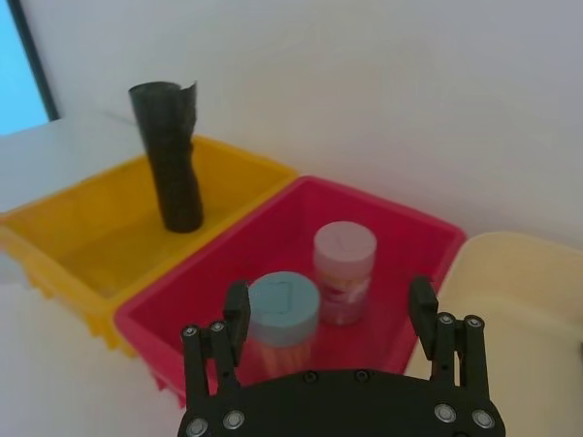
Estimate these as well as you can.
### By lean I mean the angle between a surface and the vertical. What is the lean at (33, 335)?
90 degrees

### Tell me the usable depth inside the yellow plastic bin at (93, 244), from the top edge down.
67mm

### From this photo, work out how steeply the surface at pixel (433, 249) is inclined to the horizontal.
86 degrees

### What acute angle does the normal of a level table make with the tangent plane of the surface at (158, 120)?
0 degrees

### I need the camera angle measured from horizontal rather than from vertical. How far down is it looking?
37 degrees

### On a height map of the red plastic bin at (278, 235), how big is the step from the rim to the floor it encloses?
70mm

